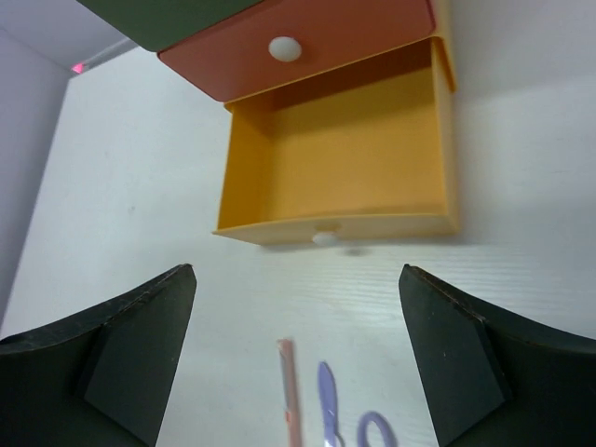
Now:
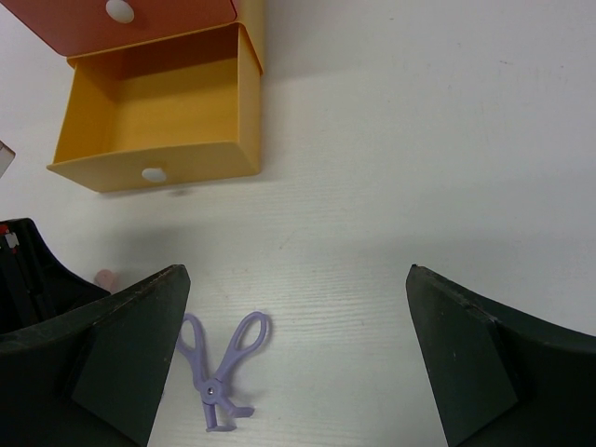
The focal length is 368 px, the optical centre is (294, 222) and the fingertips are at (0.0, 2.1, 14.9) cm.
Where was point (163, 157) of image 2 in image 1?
[337, 221]
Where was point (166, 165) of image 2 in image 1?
[339, 226]
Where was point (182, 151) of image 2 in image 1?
[367, 220]
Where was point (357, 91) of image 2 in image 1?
out of view
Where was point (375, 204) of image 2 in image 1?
out of view
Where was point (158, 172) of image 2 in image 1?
[331, 238]
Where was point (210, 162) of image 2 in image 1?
[399, 227]
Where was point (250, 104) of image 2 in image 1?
[448, 144]
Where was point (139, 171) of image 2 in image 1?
[308, 234]
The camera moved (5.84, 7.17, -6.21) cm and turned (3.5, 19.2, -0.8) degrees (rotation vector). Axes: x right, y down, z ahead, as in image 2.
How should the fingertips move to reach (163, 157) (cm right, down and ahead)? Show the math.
Match in image 1: (337, 221)
Lens distortion: small
With the camera's turn undone = (337, 221) rotated by (-3.5, -19.2, 0.8) degrees = (212, 244)
Shift in y = 244 - 157 = 87 px
Pixels from centre = 244 - 222 = 22 px
Depth = (focal length × move down - pixels from centre × move ahead) / shift = (368 × 7.17 - 22 × (-6.21)) / 87 = (2638.56 - (-136.62)) / 87 = 2775.18 / 87 = 31.9 cm
Right of the camera = (x - centre x) × depth / focal length = (163 - 294) × 31.9 / 368 = -11.4 cm
Down from the camera = (y - centre y) × depth / focal length = (157 - 222) × 31.9 / 368 = -5.6 cm
From the fingertips = (right, down, depth) - fingertips = (-11.4, -5.6, 31.9) - (0.0, 2.1, 14.9) = (-11.4, -7.7, 17.0) cm
Would closing now pinch that exact spot? no
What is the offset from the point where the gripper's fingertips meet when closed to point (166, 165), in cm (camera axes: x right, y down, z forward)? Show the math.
Match in image 1: (339, 226)
Lens distortion: small
With the camera's turn undone = (339, 226) rotated by (-3.5, -19.2, 0.8) degrees = (214, 249)
Shift in y = 249 - 165 = 84 px
Pixels from centre = 249 - 222 = 27 px
Depth = (focal length × move down - pixels from centre × move ahead) / shift = (368 × 7.17 - 27 × (-6.21)) / 84 = (2638.56 - (-167.67)) / 84 = 2806.23 / 84 = 33.4 cm
Right of the camera = (x - centre x) × depth / focal length = (166 - 294) × 33.4 / 368 = -11.6 cm
Down from the camera = (y - centre y) × depth / focal length = (165 - 222) × 33.4 / 368 = -5.2 cm
From the fingertips = (right, down, depth) - fingertips = (-11.6, -5.2, 33.4) - (0.0, 2.1, 14.9) = (-11.6, -7.3, 18.5) cm
Would closing now pinch that exact spot? no
